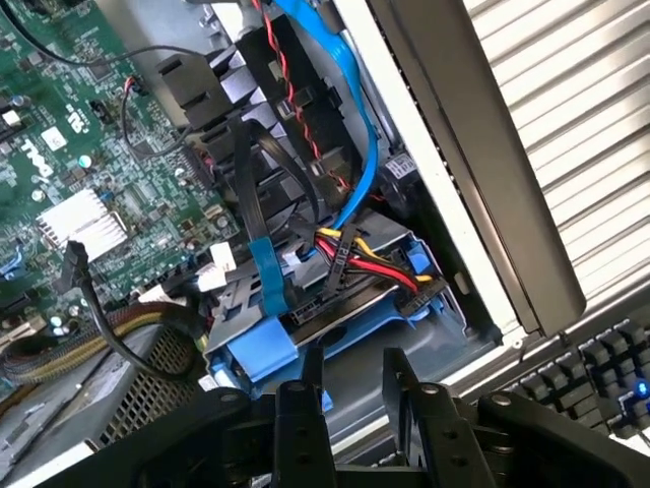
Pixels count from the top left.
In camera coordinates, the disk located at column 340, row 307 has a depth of 18.8 centimeters.
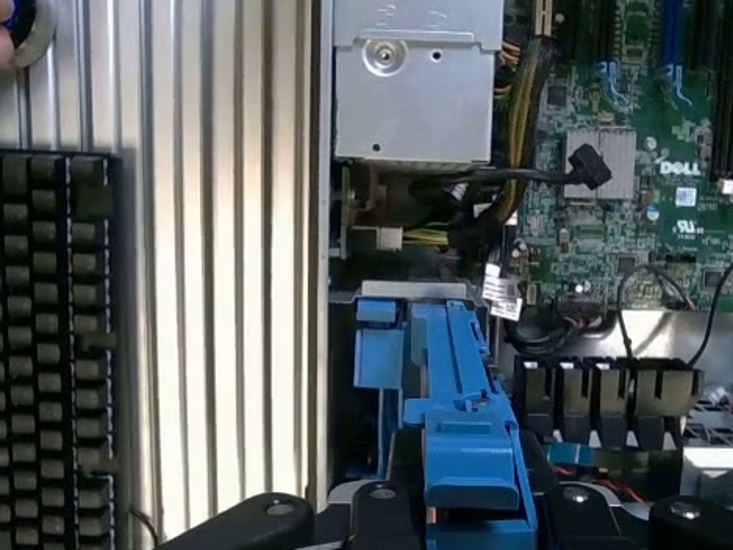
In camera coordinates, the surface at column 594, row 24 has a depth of 37.2 centimeters.
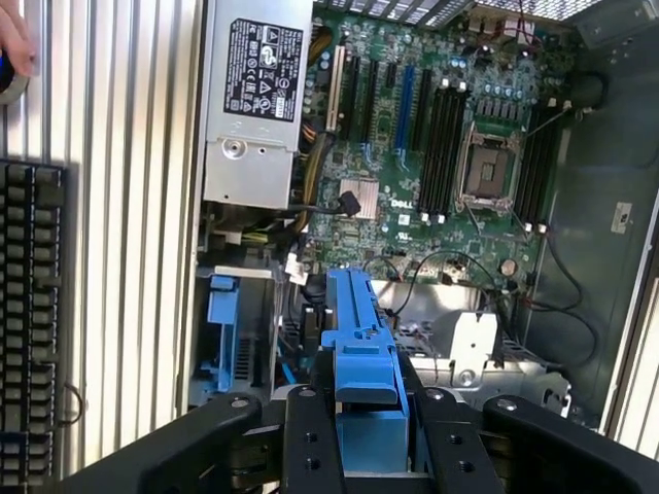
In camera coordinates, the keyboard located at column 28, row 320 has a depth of 42.3 centimeters.
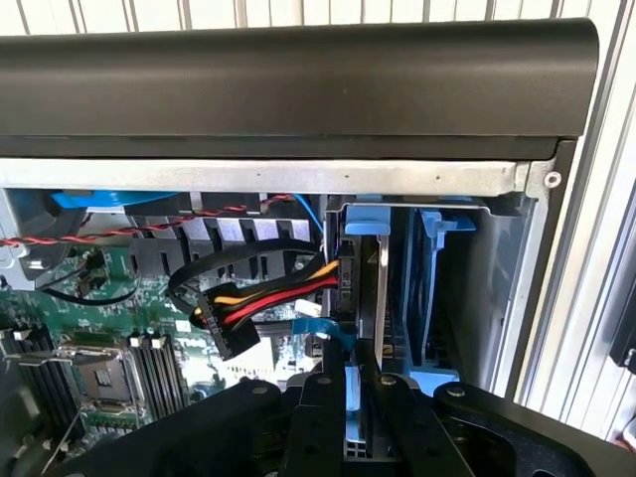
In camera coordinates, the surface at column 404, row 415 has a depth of 8.9 centimeters.
